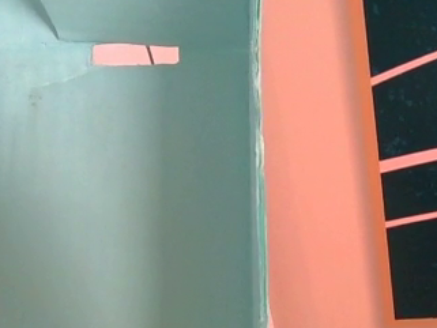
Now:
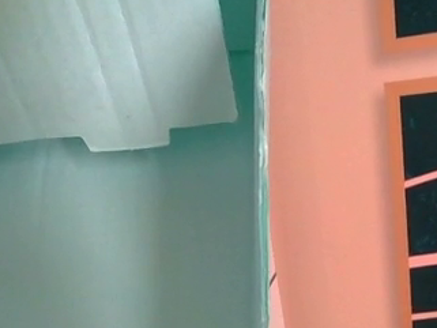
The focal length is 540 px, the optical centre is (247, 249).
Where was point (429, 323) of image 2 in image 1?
[404, 229]
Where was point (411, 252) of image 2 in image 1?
[382, 156]
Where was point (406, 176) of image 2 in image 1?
[372, 72]
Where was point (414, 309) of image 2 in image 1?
[387, 216]
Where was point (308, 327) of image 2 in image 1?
[279, 245]
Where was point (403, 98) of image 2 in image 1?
out of view
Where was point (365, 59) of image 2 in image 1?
out of view
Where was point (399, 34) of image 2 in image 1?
out of view
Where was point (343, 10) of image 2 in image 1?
out of view
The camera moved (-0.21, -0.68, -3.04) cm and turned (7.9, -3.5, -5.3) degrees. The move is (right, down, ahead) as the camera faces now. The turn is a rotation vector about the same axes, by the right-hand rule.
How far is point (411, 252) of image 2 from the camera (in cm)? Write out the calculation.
Same point in image 1: (382, 156)
Lens distortion: small
Without the rotation = (382, 156) rotated by (-7.9, 3.5, 5.3) degrees = (420, 245)
Parallax in x = 420 - 411 = 9 px, too small to triangulate
Estimated depth: about 46.9 cm
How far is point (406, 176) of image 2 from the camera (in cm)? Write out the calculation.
Same point in image 1: (372, 72)
Lens distortion: small
Without the rotation = (372, 72) rotated by (-7.9, 3.5, 5.3) degrees = (415, 162)
Parallax in y = 162 - 176 = -14 px
Pixels from centre = 162 - 249 = -87 px
Depth = (focal length * move down - pixels from centre * move ahead) / parallax = (540 * (-0.68) - (-87) * (-3.04)) / (-14) = (-367.2 - 264.48) / (-14) = -631.68 / (-14) = 45.1 cm
